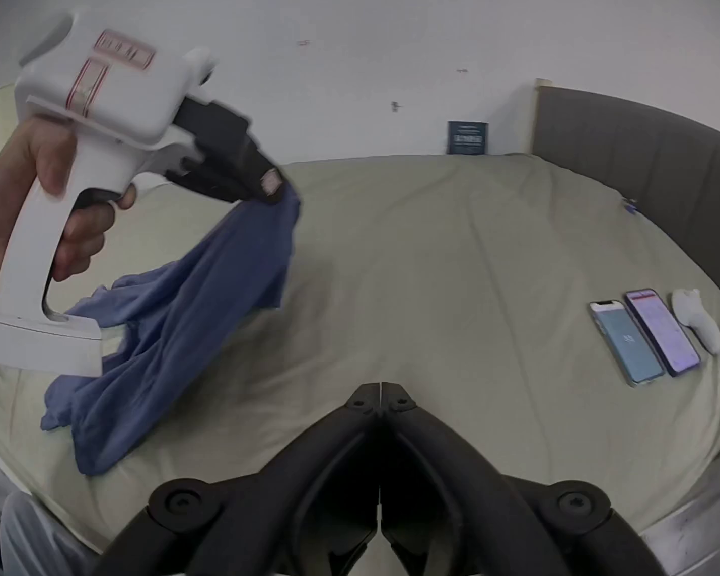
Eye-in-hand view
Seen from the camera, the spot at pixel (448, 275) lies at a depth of 15.7 in.
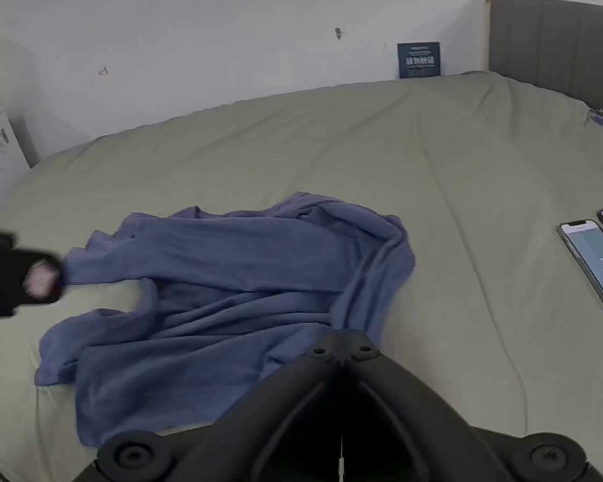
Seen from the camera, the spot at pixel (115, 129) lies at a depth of 44.9 in.
